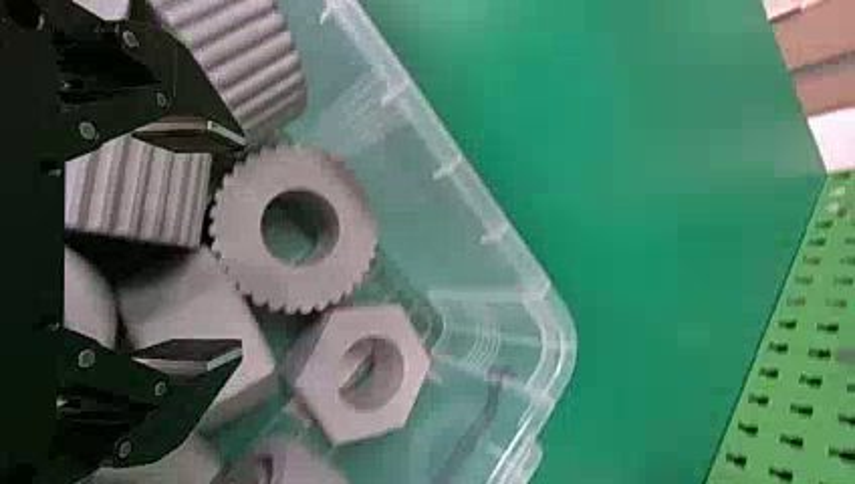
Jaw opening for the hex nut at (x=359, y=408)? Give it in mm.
approximately 86 mm
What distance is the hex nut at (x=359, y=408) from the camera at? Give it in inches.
approximately 11.7 in
